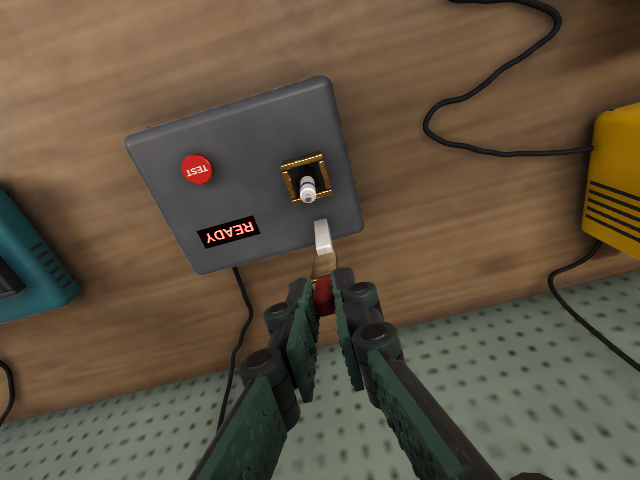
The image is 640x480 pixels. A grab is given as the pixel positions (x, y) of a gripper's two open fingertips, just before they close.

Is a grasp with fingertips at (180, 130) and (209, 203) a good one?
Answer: Yes

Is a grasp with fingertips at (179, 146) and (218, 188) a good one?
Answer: Yes

